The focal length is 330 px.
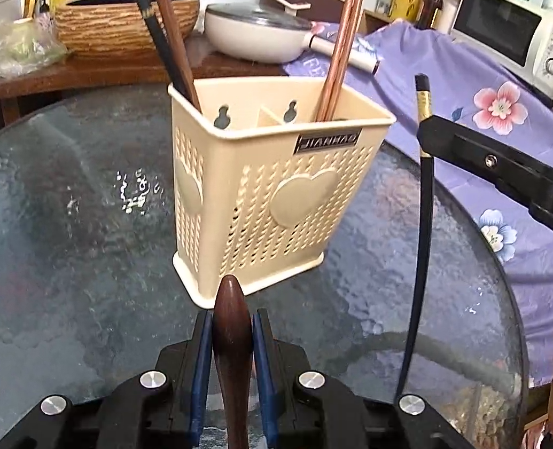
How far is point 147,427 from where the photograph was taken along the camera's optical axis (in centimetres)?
6.1

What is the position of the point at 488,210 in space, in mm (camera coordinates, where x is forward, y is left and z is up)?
(647, -495, 36)

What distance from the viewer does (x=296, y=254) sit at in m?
0.278

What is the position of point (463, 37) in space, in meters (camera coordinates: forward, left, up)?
(0.835, -0.649, 0.621)

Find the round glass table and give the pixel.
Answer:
(22, 259)

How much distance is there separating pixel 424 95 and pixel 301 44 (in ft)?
2.333

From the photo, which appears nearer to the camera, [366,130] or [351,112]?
[366,130]

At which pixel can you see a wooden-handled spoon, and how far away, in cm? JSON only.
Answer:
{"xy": [233, 355], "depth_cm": 11.1}

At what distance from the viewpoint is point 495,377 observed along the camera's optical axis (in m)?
0.260

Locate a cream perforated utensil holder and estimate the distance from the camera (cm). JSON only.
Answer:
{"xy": [278, 189], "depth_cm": 19.4}

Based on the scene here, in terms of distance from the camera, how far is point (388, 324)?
282 millimetres

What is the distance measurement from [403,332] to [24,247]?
0.367 metres

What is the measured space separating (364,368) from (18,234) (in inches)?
13.55

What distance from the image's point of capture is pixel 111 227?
0.947 feet

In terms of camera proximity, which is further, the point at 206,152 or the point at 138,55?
the point at 138,55

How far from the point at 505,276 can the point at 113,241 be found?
1.619 ft

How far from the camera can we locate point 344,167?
0.720 feet

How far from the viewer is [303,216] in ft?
0.765

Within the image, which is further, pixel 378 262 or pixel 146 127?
pixel 146 127

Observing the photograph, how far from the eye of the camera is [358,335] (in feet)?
0.877
